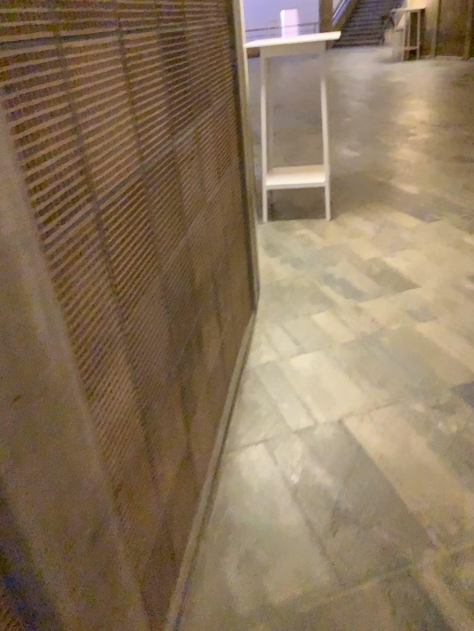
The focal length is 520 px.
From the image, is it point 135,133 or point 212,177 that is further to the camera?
point 212,177

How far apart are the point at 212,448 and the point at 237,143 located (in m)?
1.35

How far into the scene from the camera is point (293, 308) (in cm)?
273

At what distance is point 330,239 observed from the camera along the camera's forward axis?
3527 mm

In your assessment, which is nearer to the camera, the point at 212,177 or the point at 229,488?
the point at 229,488

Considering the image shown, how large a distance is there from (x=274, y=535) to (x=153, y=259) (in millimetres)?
899

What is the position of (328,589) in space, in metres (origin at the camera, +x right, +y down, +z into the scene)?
(0.24, 0.73, 1.37)

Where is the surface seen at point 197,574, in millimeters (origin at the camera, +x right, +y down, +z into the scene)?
(-106, 733, 1441)

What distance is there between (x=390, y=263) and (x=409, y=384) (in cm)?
117

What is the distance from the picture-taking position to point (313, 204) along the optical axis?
4184mm

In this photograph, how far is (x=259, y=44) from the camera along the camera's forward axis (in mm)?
3301

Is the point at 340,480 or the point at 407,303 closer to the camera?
the point at 340,480

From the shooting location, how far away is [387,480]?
168 cm

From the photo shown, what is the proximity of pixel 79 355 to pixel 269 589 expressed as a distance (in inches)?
36.4

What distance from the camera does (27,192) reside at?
68 centimetres

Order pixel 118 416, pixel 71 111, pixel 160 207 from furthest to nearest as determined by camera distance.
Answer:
pixel 160 207, pixel 118 416, pixel 71 111

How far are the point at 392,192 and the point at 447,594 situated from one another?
11.4 ft

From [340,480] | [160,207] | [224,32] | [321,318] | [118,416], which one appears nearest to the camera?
[118,416]

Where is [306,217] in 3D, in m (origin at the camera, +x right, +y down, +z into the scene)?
(0.53, -0.70, 3.97)

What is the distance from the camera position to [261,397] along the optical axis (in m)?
2.11

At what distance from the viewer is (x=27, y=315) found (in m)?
0.66

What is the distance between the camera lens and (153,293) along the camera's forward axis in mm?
1204

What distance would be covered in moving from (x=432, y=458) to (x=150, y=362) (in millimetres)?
1079
